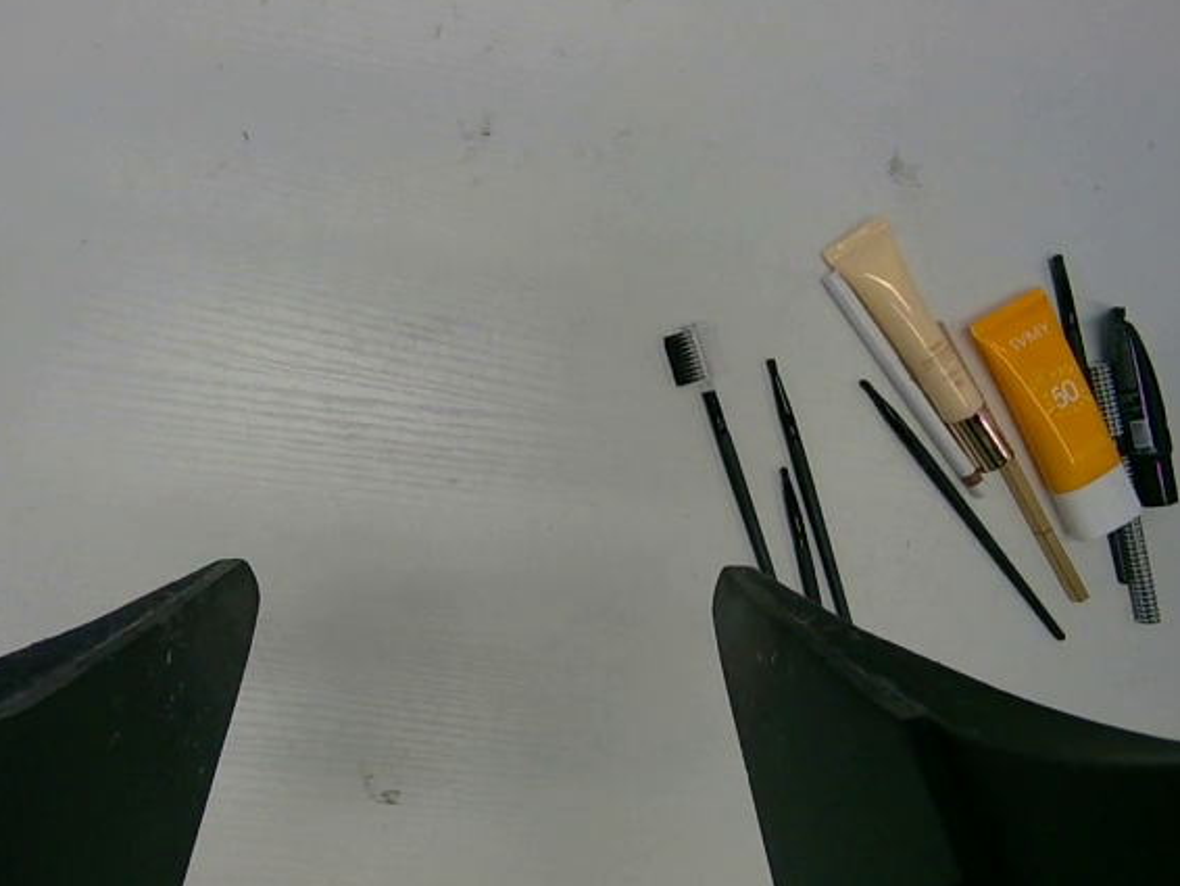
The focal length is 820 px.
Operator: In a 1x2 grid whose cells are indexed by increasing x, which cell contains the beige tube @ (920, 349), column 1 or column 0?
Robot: column 1
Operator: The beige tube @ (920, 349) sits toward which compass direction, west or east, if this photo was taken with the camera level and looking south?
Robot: west
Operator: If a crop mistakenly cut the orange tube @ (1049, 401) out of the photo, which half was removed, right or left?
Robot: right
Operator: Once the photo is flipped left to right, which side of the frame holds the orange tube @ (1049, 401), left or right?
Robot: left
